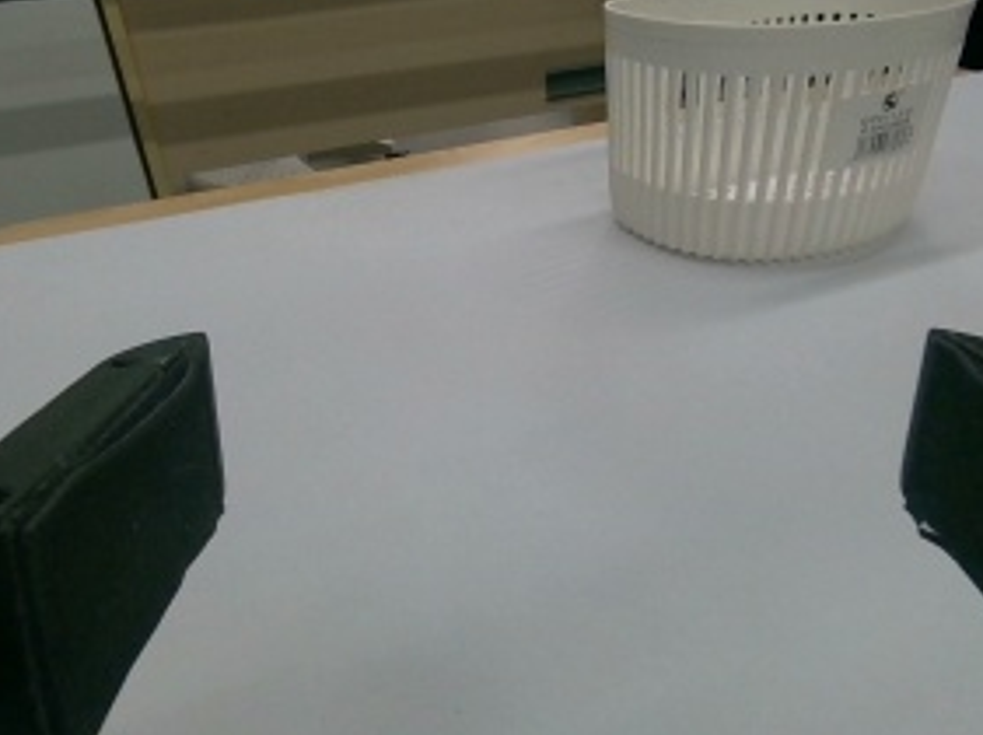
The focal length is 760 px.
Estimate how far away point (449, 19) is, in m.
1.446
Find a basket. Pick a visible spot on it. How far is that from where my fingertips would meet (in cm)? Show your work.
Where the fingertips would meet: at (550, 362), depth ≈ 11.2 cm
Basket: at (781, 75), depth ≈ 28.1 cm
Ahead = object depth - fingertip depth = 28.1 - 11.2 = 16.9 cm
Right of the fingertips ≈ 10.2 cm
Down from the fingertips ≈ -9.7 cm
Distance = √(ahead² + right² + down²) = √(16.9² + 10.2² + (-9.7)²) = 22.0 cm
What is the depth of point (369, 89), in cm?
146.4
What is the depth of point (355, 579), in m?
0.192
